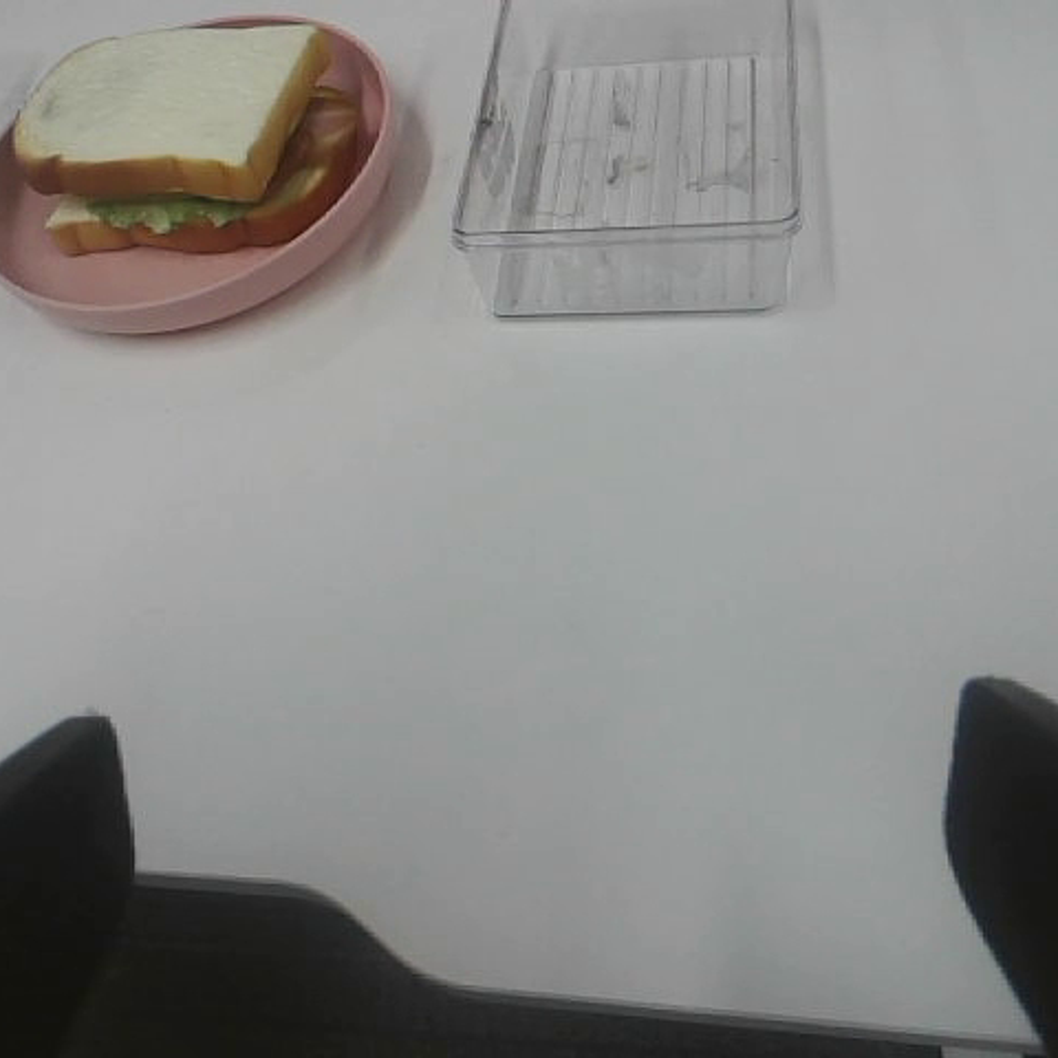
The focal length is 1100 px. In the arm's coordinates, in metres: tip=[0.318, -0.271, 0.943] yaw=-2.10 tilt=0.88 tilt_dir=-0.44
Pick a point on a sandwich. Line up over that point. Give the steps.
Sandwich: at (177, 137)
Going straight down, the gripper lands at: (581, 982)
Gap right in the image ≈ -0.165 m
Gap up in the image ≈ 0.341 m
Image right, in the arm's axes = (cos(yaw), sin(yaw)) = (cos(-2.10), sin(-2.10)) = (-0.505, -0.863)
Image up, in the arm's axes = (-sin(yaw), cos(yaw)) = (0.863, -0.505)
Move = gap right × image right + gap up × image up = -0.165 × (-0.505, -0.863) + 0.341 × (0.863, -0.505) = (0.378, -0.030) m
Goal = tip + move = (0.318, -0.271) + (0.378, -0.030) = (0.696, -0.301) m
Length of the move = √(0.378² + (-0.030)²) = 0.379 m
Lined up to begin with (within 0.02 m)? 0.379 ≥ 0.02, so no
